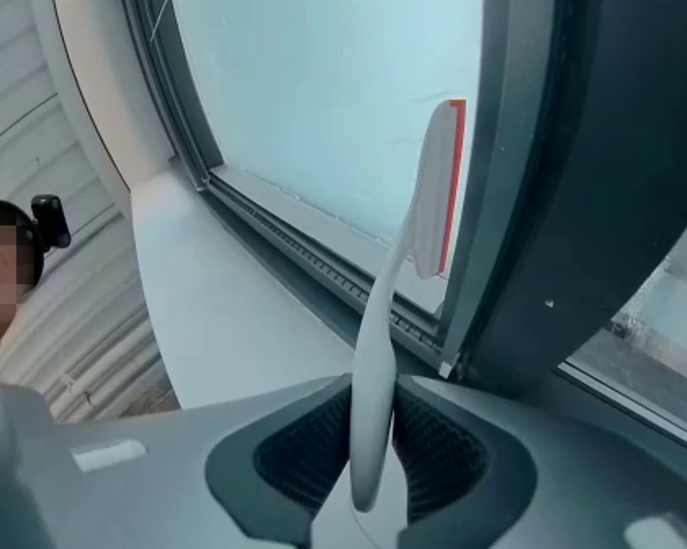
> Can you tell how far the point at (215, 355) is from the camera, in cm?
36.7
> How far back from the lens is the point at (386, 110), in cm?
18.4
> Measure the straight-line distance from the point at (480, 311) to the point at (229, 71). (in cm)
52.8
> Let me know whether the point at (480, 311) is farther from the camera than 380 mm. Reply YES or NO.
NO
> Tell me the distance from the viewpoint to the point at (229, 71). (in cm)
35.1
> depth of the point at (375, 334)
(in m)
0.104
